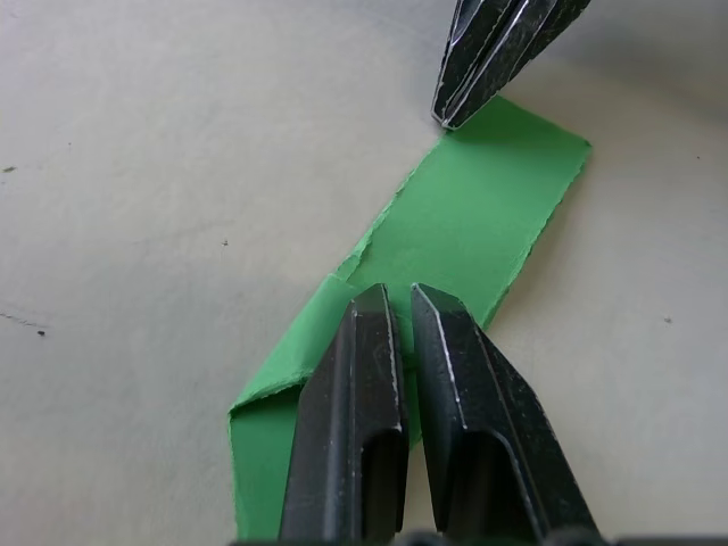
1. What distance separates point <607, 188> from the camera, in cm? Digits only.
12.2
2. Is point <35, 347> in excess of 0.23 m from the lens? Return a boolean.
false
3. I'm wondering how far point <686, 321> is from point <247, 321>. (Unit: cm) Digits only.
10.8
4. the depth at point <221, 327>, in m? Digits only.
0.099
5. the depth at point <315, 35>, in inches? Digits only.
5.3
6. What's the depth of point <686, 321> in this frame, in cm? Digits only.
11.1
